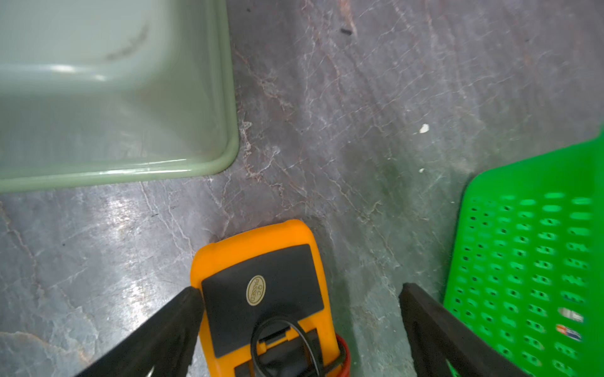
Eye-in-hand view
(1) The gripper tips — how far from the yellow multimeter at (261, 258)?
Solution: It measures 27 mm.
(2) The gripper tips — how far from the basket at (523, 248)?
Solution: It measures 137 mm.
